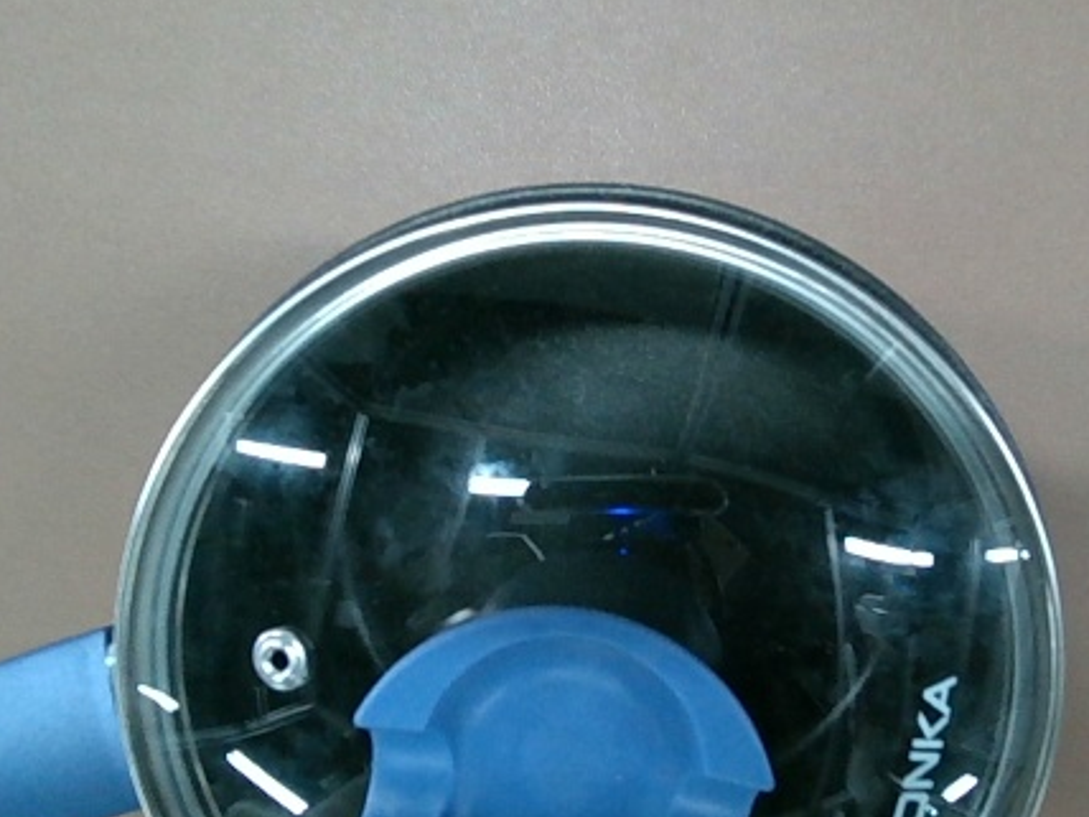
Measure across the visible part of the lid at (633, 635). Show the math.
Actual span ≈ 17.2 cm
Edge pixels: (118, 635), (1059, 635)
Span in pixels = 1059 − 118 = 941 px
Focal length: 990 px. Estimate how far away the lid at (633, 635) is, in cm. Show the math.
Distance = focal length × actual span ÷ span in pixels = 990 × 17.2 ÷ 941 = 18.1 cm
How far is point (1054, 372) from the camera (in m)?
0.251
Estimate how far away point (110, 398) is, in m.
0.257
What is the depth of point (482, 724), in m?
0.136
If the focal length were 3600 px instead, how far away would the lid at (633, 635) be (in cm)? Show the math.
Distance = focal length × actual span ÷ span in pixels = 3600 × 17.2 ÷ 941 = 65.8 cm
